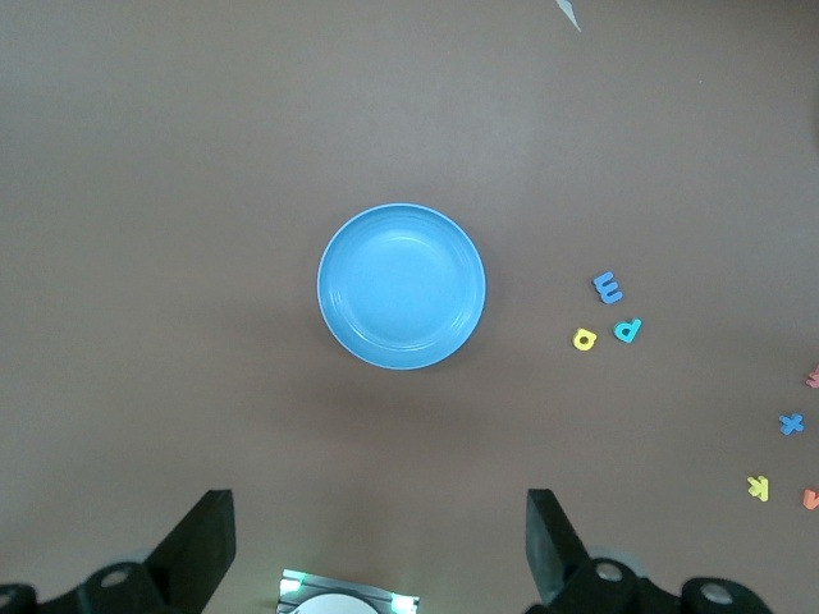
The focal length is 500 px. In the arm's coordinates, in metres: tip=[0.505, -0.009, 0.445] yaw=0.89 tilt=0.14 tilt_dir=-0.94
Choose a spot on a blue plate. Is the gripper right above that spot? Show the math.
Blue plate: pixel (402, 280)
Where the gripper would land: (418, 281)
Error right in the picture ≈ -0.019 m
Error up in the picture ≈ 0.001 m
Picture right, in the arm's axes = (cos(yaw), sin(yaw)) = (cos(0.89), sin(0.89)) = (0.629, 0.777)
Picture up, in the arm's axes = (-sin(yaw), cos(yaw)) = (-0.777, 0.629)
Move = error right × picture right + error up × picture up = -0.019 × (0.629, 0.777) + 0.001 × (-0.777, 0.629) = (-0.013, -0.014) m
Goal = tip + move = (0.505, -0.009) + (-0.013, -0.014) = (0.492, -0.023) m
Distance to move = √((-0.013)² + (-0.014)²) = 0.019 m
Lined up (within 0.02 m)? 0.019 < 0.02, so yes
